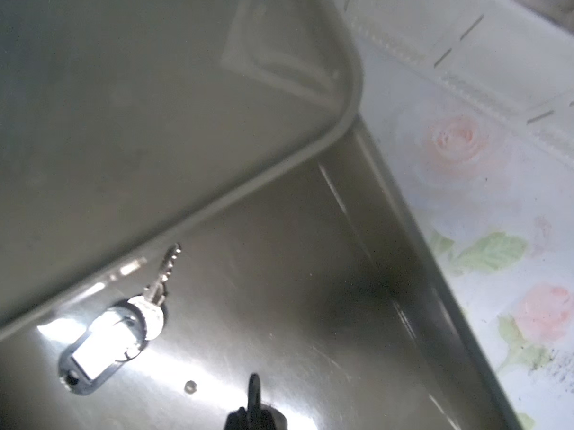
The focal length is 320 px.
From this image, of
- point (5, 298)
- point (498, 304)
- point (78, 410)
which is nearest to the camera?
point (5, 298)

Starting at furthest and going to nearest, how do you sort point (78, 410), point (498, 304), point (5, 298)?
1. point (498, 304)
2. point (78, 410)
3. point (5, 298)

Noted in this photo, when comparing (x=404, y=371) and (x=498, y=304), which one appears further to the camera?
(x=498, y=304)

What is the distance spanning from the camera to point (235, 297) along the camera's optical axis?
13.5 cm

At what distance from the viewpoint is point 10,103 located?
0.068 metres

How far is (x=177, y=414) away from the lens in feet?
0.438

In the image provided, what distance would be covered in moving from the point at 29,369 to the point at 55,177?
11.5 cm

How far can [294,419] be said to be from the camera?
13.8cm

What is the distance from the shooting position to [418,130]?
0.292 m

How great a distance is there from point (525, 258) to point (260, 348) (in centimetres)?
26.1

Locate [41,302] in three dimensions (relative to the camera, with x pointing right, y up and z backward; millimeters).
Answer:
(-60, -20, -69)

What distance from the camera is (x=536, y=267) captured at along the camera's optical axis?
0.295 metres

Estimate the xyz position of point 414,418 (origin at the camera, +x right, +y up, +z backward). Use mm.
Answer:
(54, -83, -142)

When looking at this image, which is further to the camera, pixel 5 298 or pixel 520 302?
pixel 520 302

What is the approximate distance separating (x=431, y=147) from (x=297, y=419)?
234 millimetres

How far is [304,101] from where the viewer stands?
7.3cm

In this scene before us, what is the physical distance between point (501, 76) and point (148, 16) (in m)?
0.256

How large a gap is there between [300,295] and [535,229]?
253mm

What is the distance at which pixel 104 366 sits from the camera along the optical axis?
0.420 feet

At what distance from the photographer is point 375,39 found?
283mm

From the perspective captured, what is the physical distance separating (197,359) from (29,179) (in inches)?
3.81

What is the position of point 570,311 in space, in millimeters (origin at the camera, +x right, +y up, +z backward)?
(231, -77, -296)

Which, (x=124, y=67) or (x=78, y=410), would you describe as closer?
(x=124, y=67)
